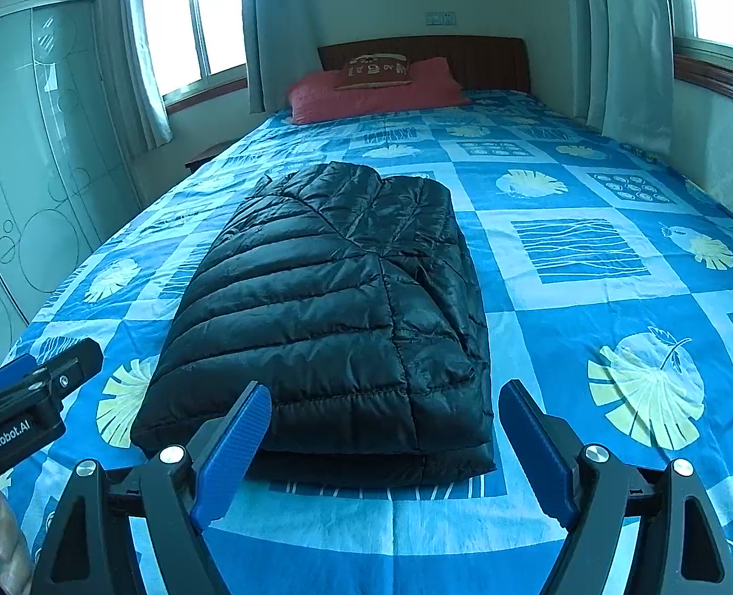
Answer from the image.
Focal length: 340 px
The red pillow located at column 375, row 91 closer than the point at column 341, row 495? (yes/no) No.
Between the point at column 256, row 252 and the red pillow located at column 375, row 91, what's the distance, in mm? 1388 mm.
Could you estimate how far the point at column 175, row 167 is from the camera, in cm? 203.4 cm.
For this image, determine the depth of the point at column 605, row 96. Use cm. 63.4 cm.
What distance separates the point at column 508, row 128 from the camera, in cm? 90.7 cm.
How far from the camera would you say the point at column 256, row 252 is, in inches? 10.4 in.
